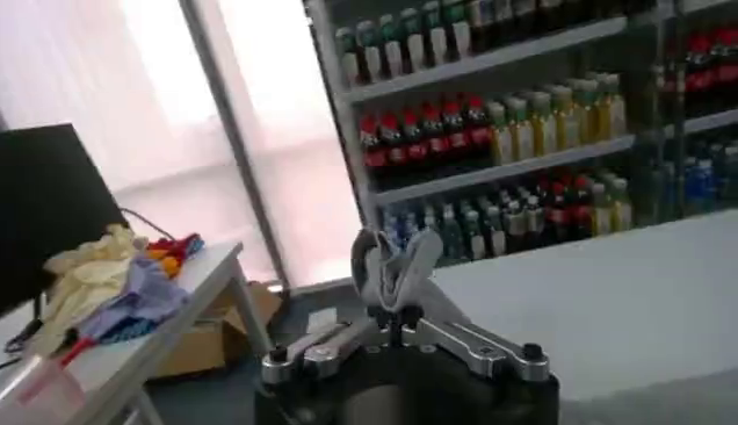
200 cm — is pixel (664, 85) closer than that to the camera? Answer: yes
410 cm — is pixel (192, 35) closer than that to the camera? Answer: yes
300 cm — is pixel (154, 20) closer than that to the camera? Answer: yes
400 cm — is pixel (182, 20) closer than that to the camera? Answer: yes
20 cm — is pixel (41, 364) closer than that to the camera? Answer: no
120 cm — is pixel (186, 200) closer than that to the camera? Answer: no
